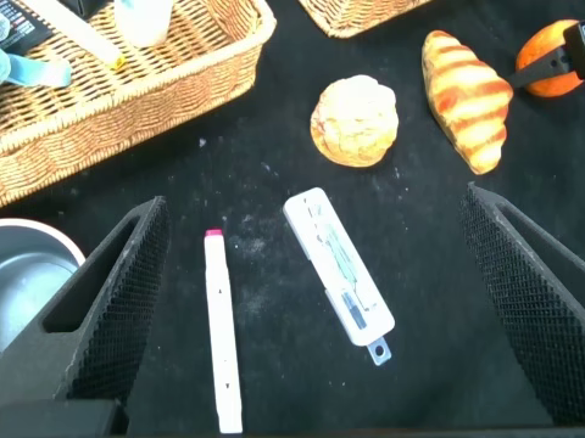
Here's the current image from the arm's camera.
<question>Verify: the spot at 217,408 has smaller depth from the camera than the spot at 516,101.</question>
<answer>Yes</answer>
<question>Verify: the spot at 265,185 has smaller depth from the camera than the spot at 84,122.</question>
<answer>No</answer>
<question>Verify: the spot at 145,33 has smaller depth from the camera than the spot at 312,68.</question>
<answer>Yes</answer>
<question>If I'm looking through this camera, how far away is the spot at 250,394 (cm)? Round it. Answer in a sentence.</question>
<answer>The image puts the spot at 250,394 at a depth of 27 centimetres.</answer>
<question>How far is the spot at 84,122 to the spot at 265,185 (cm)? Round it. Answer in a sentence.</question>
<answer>The straight-line distance between the spot at 84,122 and the spot at 265,185 is 14 centimetres.</answer>
